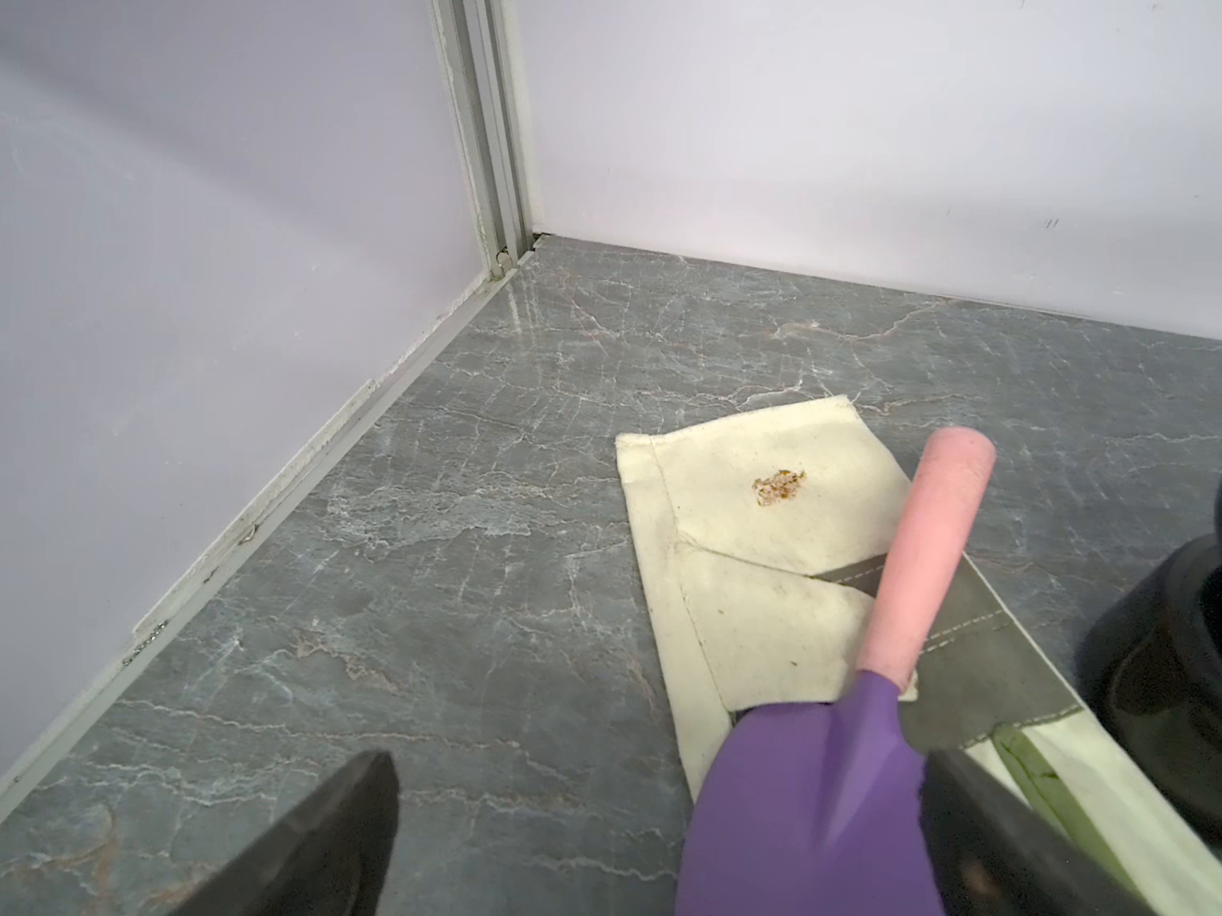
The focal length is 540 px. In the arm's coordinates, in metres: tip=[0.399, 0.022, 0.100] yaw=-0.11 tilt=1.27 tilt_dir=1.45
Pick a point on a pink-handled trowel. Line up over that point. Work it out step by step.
Pink-handled trowel: at (929, 551)
Where the gripper would land: (643, 891)
Gap right in the picture ≈ 0.102 m
Gap up in the picture ≈ 0.088 m
Picture right, in the arm's axes = (cos(yaw), sin(yaw)) = (cos(-0.11), sin(-0.11)) = (0.994, -0.110)
Picture up, in the arm's axes = (-sin(yaw), cos(yaw)) = (0.110, 0.994)
Move = gap right · picture right + gap up · picture up = 0.102 · (0.994, -0.110) + 0.088 · (0.110, 0.994) = (0.111, 0.076) m
Target = tip + move = (0.399, 0.022) + (0.111, 0.076) = (0.510, 0.098) m
Distance to move = √(0.111² + 0.076²) = 0.135 m
Lined up already (within 0.02 m)? 0.135 ≥ 0.02, so no
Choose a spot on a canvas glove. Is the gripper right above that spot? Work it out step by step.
Canvas glove: at (745, 516)
Where the gripper would land: (643, 891)
Gap right in the picture ≈ 0.044 m
Gap up in the picture ≈ 0.121 m
Picture right, in the arm's axes = (cos(yaw), sin(yaw)) = (cos(-0.11), sin(-0.11)) = (0.994, -0.110)
Picture up, in the arm's axes = (-sin(yaw), cos(yaw)) = (0.110, 0.994)
Move = gap right · picture right + gap up · picture up = 0.044 · (0.994, -0.110) + 0.121 · (0.110, 0.994) = (0.057, 0.115) m
Target = tip + move = (0.399, 0.022) + (0.057, 0.115) = (0.456, 0.137) m
Distance to move = √(0.057² + 0.115²) = 0.128 m
Lined up (within 0.02 m)? 0.128 ≥ 0.02, so no
